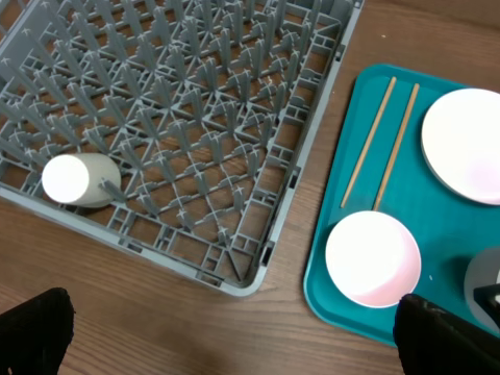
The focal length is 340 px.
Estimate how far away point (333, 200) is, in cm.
49.3
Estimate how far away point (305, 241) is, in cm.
48.0
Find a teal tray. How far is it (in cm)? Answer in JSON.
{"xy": [457, 227], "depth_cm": 48.2}
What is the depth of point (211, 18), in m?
0.550
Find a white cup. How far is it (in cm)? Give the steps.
Pixel: (75, 172)
Edge pixels: (42, 180), (120, 180)
Apparent span = 120 - 42 = 78 px
Actual span ≈ 9.7 cm
Depth = focal length · actual span / apparent span = 340 · 9.7 / 78 = 42.3 cm
